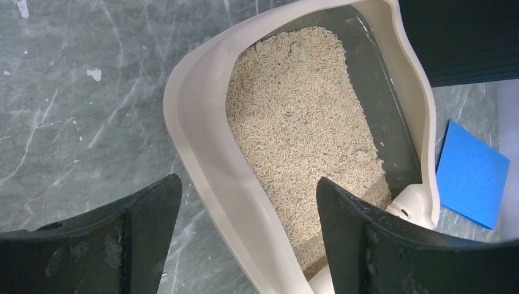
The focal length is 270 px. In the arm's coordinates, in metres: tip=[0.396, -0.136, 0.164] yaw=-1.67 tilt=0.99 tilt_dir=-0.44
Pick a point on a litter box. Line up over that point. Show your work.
Litter box: at (388, 79)
Spot straight below the gripper: (199, 168)
Gap right in the image ~ 0.234 m
Gap up in the image ~ 0.111 m
Image right, in the arm's axes = (cos(yaw), sin(yaw)) = (cos(-1.67), sin(-1.67)) = (-0.099, -0.995)
Image up, in the arm's axes = (-sin(yaw), cos(yaw)) = (0.995, -0.099)
Move = gap right * image right + gap up * image up = 0.234 * (-0.099, -0.995) + 0.111 * (0.995, -0.099) = (0.087, -0.244) m
New position = tip + move = (0.396, -0.136) + (0.087, -0.244) = (0.483, -0.380) m
Length of the move = sqrt(0.087**2 + (-0.244)**2) = 0.259 m
Already lined up (within 0.02 m)? 0.259 >= 0.02, so no
